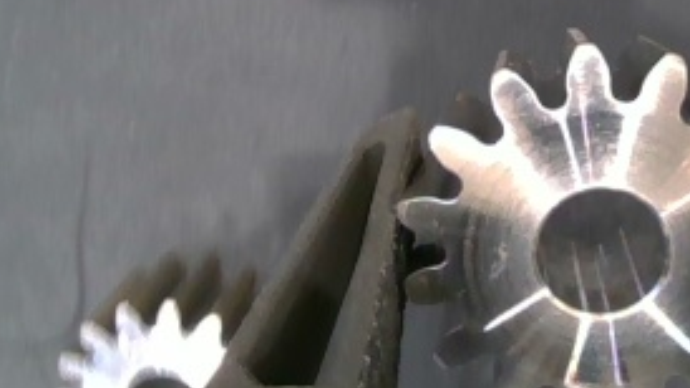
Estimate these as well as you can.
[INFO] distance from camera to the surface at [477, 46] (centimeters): 15.9
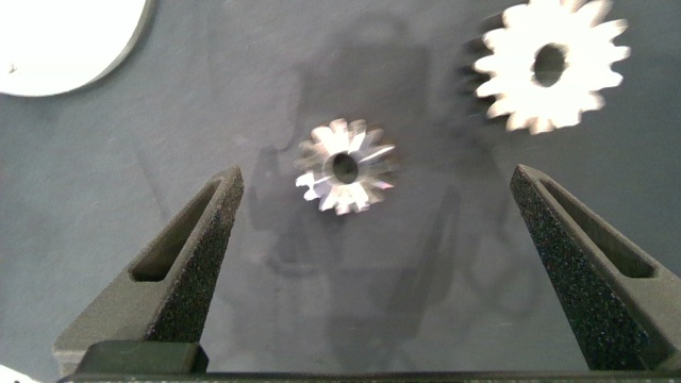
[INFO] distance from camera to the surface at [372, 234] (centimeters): 18.5
